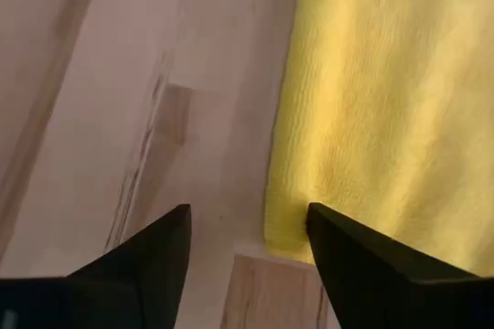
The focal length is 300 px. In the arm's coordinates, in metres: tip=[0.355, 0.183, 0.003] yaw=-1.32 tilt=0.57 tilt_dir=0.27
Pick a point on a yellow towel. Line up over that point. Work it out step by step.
Yellow towel: pixel (393, 144)
Going straight down, the gripper lands at: (251, 216)
Gap right in the image ≈ 0.057 m
Gap up in the image ≈ 0.028 m
Image right, in the arm's axes = (cos(yaw), sin(yaw)) = (cos(-1.32), sin(-1.32)) = (0.248, -0.969)
Image up, in the arm's axes = (-sin(yaw), cos(yaw)) = (0.969, 0.248)
Move = gap right × image right + gap up × image up = 0.057 × (0.248, -0.969) + 0.028 × (0.969, 0.248) = (0.041, -0.048) m
Target = tip + move = (0.355, 0.183) + (0.041, -0.048) = (0.396, 0.135) m
Distance to move = √(0.041² + (-0.048)²) = 0.063 m
Lined up before moving (within 0.02 m)? 0.063 ≥ 0.02, so no
